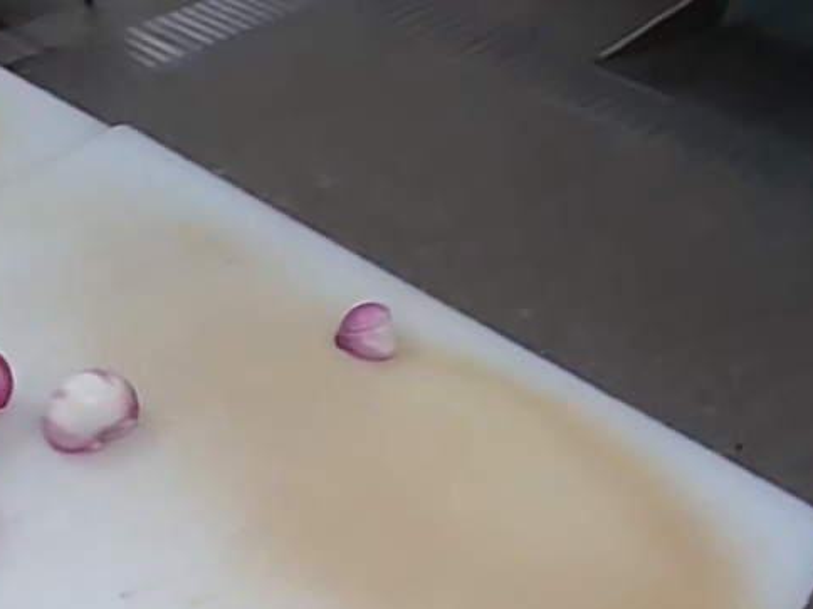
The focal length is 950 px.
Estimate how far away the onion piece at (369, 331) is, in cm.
79.5
